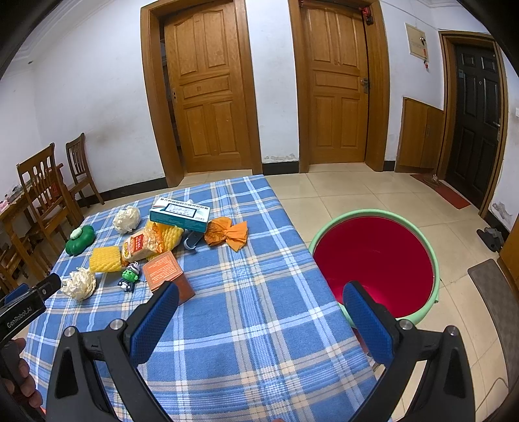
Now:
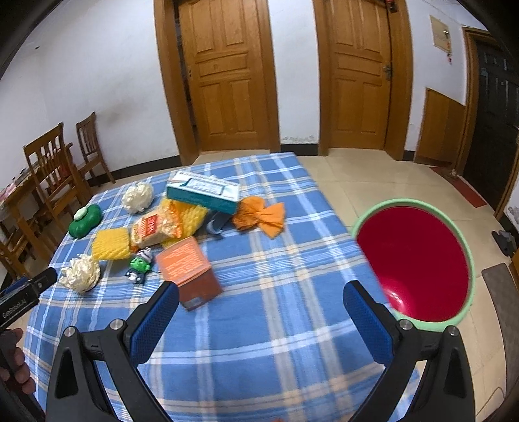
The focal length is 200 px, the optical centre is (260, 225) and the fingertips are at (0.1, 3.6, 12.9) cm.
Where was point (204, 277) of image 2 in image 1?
[179, 281]
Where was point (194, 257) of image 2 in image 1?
[171, 266]
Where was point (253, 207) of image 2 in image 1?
[222, 226]
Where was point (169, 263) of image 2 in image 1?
[152, 271]
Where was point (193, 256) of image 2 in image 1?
[170, 265]
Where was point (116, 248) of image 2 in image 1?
[110, 262]
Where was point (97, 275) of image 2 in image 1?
[93, 285]
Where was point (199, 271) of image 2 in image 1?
[174, 276]
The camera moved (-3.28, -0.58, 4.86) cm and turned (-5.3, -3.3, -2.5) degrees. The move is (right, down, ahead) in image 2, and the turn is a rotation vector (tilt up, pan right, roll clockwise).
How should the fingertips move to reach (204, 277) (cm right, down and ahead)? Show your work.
Same point in image 1: (179, 281)
Lens distortion: too large to triangulate
Depth ≈ 16.4 cm
Right of the camera ≈ -4.8 cm
Down from the camera ≈ 4.5 cm
Offset = (right, down, depth) - fingertips = (-4.8, 4.5, 16.4) - (0.1, 3.6, 12.9) = (-4.9, 0.9, 3.5) cm
If I closed now, would that point be between the fingertips? no
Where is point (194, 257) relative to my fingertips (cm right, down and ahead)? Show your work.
Same point in image 1: (171, 266)
Lens distortion: too large to triangulate
Depth ≈ 17.0 cm
Right of the camera ≈ -5.8 cm
Down from the camera ≈ 2.9 cm
Offset = (right, down, depth) - fingertips = (-5.8, 2.9, 17.0) - (0.1, 3.6, 12.9) = (-5.9, -0.7, 4.1) cm
If I closed now, would that point be between the fingertips? no
